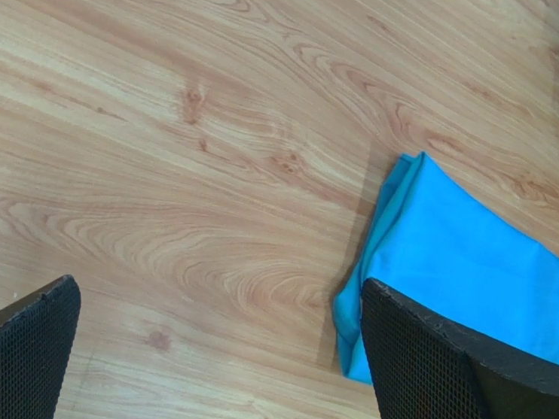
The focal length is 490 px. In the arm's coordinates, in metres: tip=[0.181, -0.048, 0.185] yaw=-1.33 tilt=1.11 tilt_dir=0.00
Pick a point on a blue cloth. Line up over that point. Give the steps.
Blue cloth: at (447, 253)
Where the gripper would land: (96, 302)
Gap right in the picture: about 0.291 m
Gap up in the picture: about 0.047 m
Picture right, in the arm's axes = (cos(yaw), sin(yaw)) = (cos(-1.33), sin(-1.33)) = (0.238, -0.971)
Picture up, in the arm's axes = (-sin(yaw), cos(yaw)) = (0.971, 0.238)
Move = gap right * picture right + gap up * picture up = 0.291 * (0.238, -0.971) + 0.047 * (0.971, 0.238) = (0.115, -0.271) m
Goal = tip + move = (0.181, -0.048) + (0.115, -0.271) = (0.296, -0.319) m
Distance to move = sqrt(0.115^2 + (-0.271)^2) = 0.294 m
Lined up before moving (within 0.02 m)? 0.294 >= 0.02, so no
